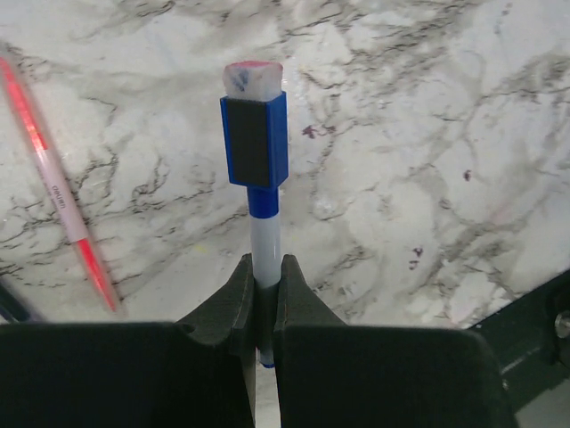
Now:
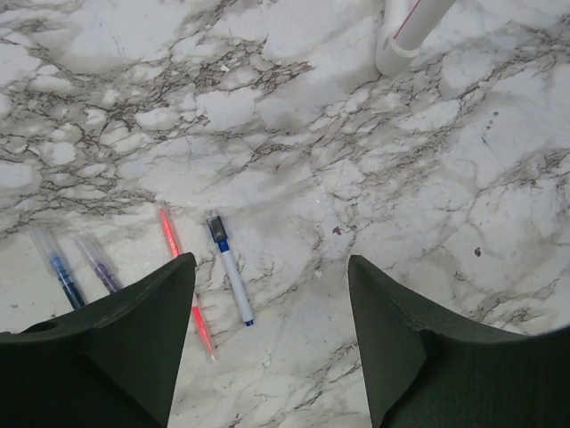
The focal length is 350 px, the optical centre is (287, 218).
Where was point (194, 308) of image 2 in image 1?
[81, 241]
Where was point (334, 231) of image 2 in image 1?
[305, 132]
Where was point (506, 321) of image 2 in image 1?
[479, 256]
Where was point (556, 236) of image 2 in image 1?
[540, 163]
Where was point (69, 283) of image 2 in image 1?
out of view
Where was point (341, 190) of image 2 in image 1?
[320, 71]
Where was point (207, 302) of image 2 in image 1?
[103, 232]
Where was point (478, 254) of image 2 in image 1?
[467, 178]
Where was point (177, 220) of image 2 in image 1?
[40, 86]
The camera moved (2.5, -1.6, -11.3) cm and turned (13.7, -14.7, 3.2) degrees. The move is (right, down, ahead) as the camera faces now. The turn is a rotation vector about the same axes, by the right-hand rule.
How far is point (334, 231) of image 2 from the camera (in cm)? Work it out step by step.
Match in image 1: (305, 132)
Lens distortion: small
With the camera's turn undone = (305, 132) rotated by (-13.7, 14.7, -3.2) degrees = (394, 212)
Parallax in x = 394 - 334 = 60 px
Pixels from centre = 394 - 287 = 107 px
Depth = (focal length * move right - pixels from centre * move ahead) / parallax = (350 * 2.5 - 107 * (-11.3)) / 60 = (875 - (-1209.1)) / 60 = 2084.1 / 60 = 34.7 cm
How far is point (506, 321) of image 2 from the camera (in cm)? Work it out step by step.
Match in image 1: (479, 256)
Lens distortion: small
With the camera's turn undone = (479, 256) rotated by (-13.7, 14.7, -3.2) degrees = (642, 346)
Parallax in x = 642 - 506 = 136 px
Pixels from centre = 642 - 287 = 355 px
Depth = (focal length * move right - pixels from centre * move ahead) / parallax = (350 * 2.5 - 355 * (-11.3)) / 136 = (875 - (-4011.5)) / 136 = 4886.5 / 136 = 35.9 cm
